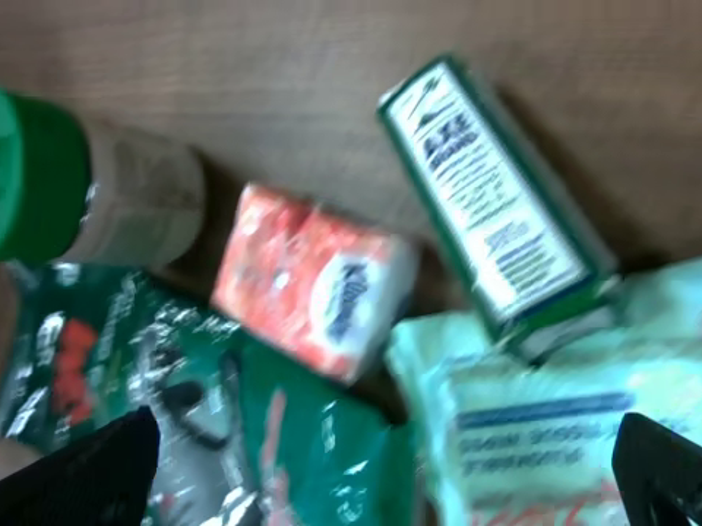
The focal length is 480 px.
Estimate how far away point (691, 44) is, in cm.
14.1
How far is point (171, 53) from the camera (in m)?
0.257
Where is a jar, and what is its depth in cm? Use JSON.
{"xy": [73, 189], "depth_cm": 17.7}
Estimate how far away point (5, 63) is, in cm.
34.8
